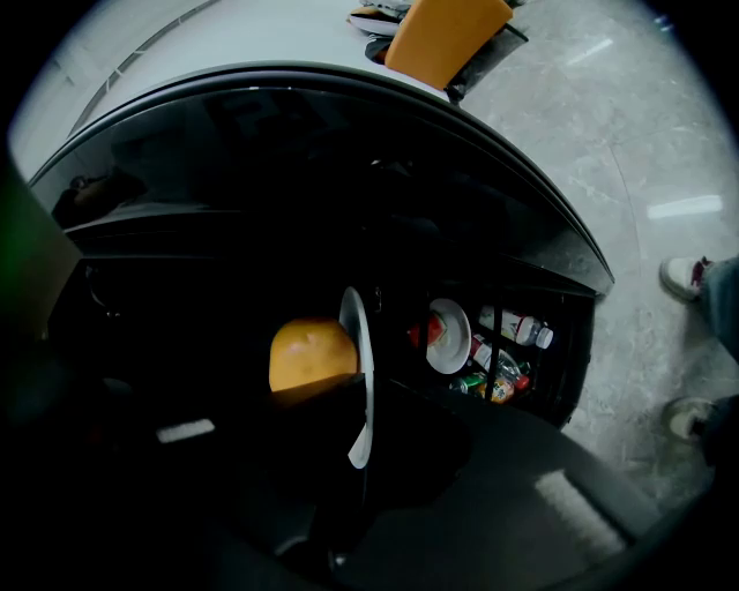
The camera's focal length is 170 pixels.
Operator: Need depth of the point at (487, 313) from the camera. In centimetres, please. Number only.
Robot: 38.0
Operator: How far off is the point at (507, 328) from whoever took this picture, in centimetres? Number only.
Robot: 32.1
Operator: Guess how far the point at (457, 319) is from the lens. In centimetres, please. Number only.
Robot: 29.7
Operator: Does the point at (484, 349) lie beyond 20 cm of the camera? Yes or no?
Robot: Yes
